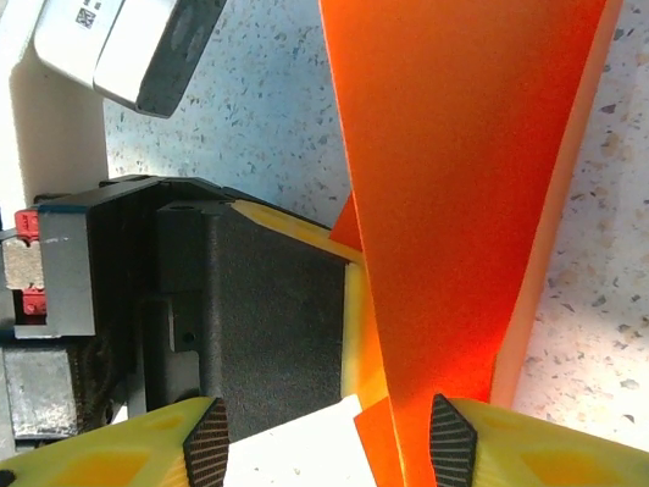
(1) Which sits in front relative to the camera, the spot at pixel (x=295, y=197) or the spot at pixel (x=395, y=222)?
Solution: spot at pixel (x=395, y=222)
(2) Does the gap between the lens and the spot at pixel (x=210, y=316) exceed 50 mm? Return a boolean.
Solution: true
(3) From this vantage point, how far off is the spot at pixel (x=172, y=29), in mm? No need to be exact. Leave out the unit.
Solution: 101
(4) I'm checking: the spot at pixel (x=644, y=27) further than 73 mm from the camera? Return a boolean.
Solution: true
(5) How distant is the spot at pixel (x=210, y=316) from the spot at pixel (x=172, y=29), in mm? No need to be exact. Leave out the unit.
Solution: 64
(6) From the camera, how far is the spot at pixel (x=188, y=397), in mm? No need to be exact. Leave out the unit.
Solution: 119
